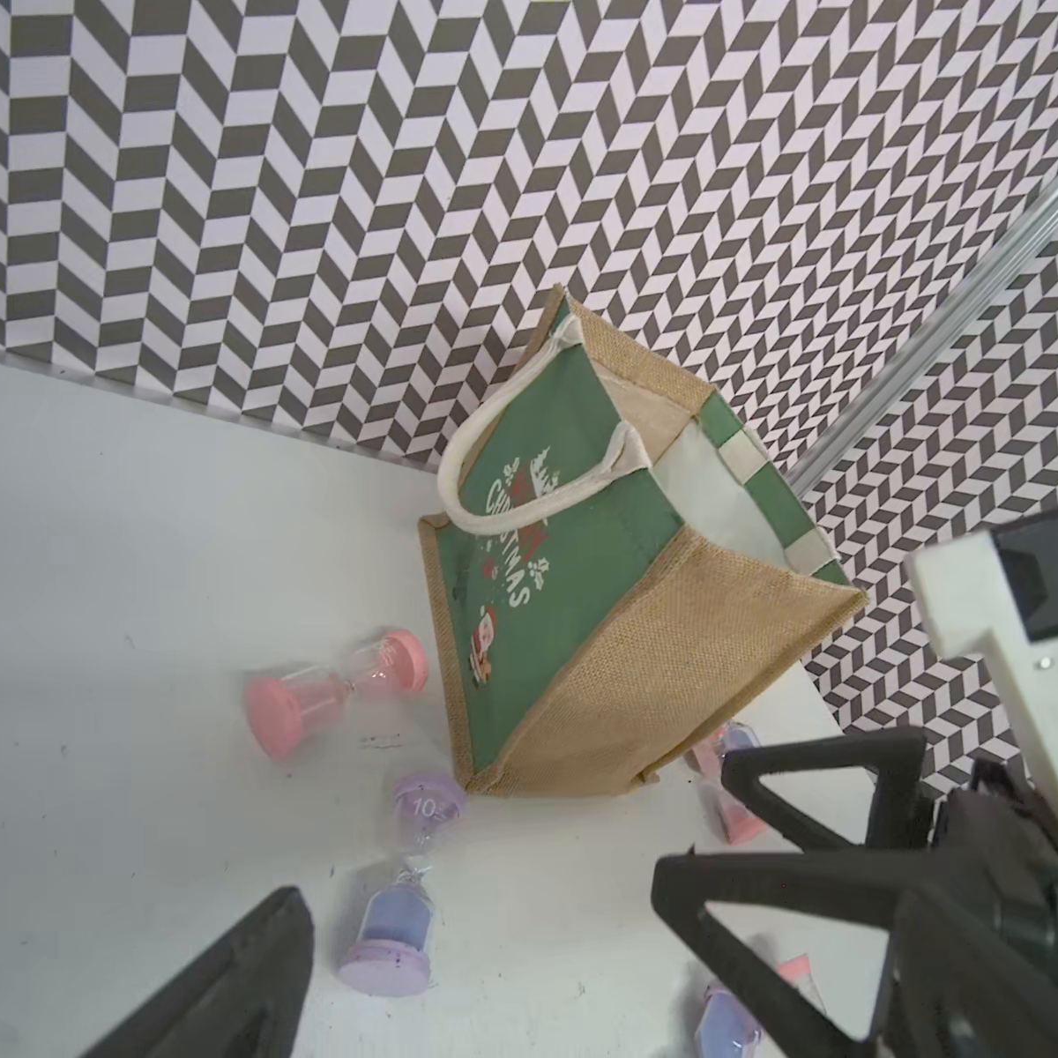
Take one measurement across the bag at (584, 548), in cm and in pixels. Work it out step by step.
Actual size: about 31.5 cm
Edges: (441, 664), (740, 424)
Apparent size = sqrt((740 - 441)^2 + (664 - 424)^2) = 383 px
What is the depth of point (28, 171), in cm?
36.9
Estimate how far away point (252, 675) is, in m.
0.367
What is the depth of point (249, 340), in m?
0.480
